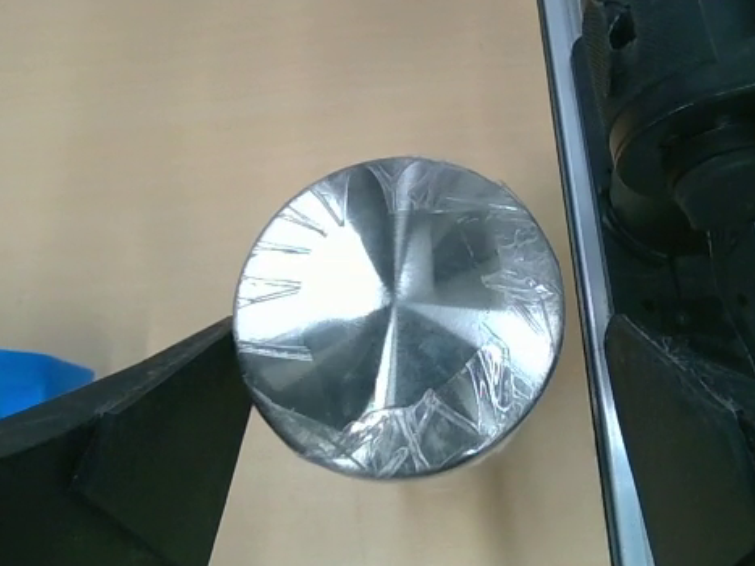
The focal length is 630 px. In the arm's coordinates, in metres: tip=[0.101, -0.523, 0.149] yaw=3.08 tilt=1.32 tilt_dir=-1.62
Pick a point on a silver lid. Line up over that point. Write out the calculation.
Silver lid: pixel (400, 304)
Where the gripper would land: (432, 327)
Error right in the picture ≈ -0.003 m
Error up in the picture ≈ -0.007 m (as if seen from straight overhead; perspective puts the point's pixel above the landing spot)
Picture right, in the arm's axes = (cos(yaw), sin(yaw)) = (cos(3.08), sin(3.08)) = (-0.998, 0.062)
Picture up, in the arm's axes = (-sin(yaw), cos(yaw)) = (-0.062, -0.998)
Move = error right × picture right + error up × picture up = -0.003 × (-0.998, 0.062) + (-0.007) × (-0.062, -0.998) = (0.003, 0.007) m
Target = tip + move = (0.101, -0.523) + (0.003, 0.007) = (0.104, -0.516) m
Length of the move = √(0.003² + 0.007²) = 0.008 m
Already lined up (within 0.02 m)? 0.008 < 0.02, so yes
